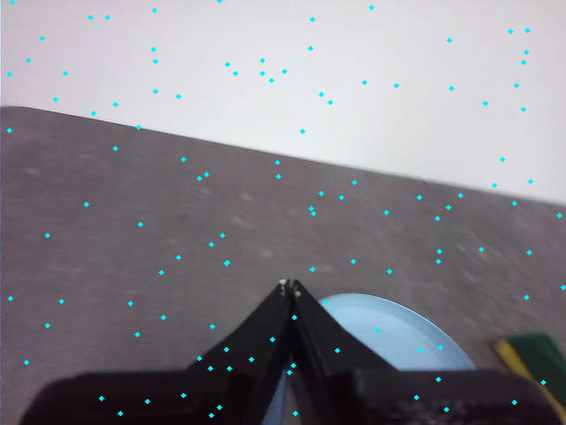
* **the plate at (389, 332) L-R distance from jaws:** 0.116 meters right.
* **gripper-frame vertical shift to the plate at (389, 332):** 0.222 meters down.
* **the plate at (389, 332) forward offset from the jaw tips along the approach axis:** 0.275 meters.
